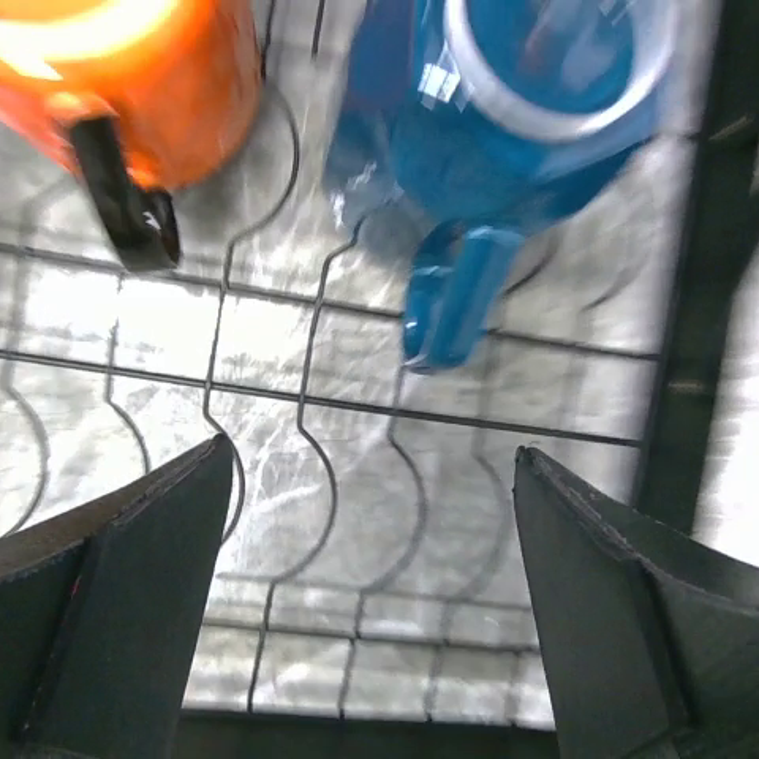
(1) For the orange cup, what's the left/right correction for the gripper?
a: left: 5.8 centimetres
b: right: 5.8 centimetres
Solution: a
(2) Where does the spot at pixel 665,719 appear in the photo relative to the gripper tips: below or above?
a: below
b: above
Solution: a
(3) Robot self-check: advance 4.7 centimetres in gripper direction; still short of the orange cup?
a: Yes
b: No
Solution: a
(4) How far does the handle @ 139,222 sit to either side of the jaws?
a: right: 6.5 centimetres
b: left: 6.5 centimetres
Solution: b
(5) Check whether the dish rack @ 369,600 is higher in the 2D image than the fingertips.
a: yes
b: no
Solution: b
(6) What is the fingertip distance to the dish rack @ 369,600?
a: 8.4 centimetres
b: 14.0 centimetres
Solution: b
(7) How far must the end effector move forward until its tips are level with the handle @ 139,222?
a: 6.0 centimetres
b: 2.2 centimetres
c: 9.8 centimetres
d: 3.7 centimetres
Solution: a
